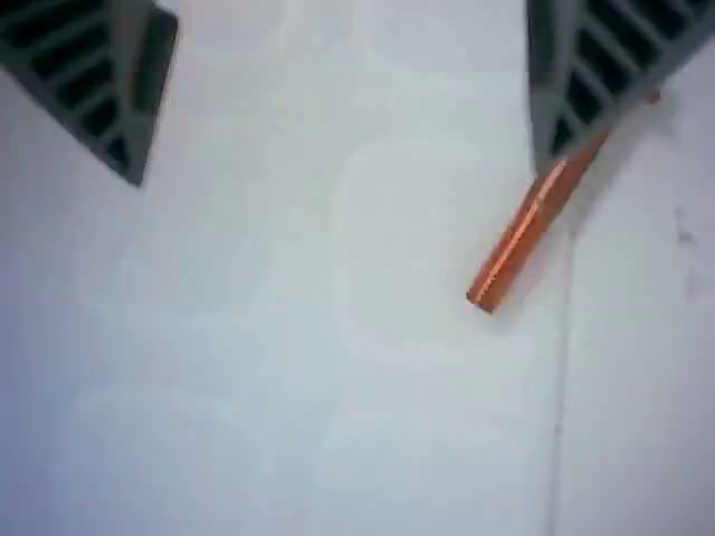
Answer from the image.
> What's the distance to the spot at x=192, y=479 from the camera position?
It's about 10.9 inches away.
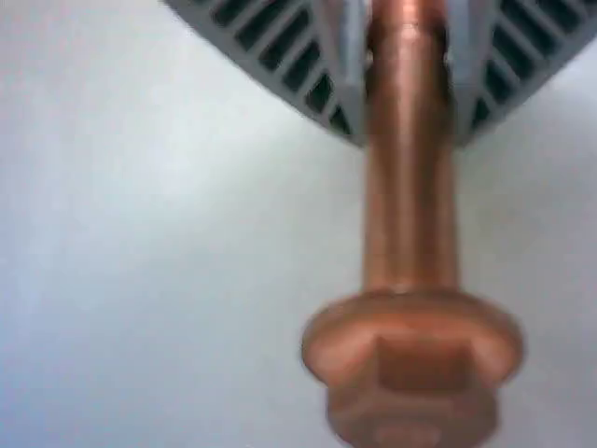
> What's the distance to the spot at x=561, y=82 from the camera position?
It's about 4.4 inches away.
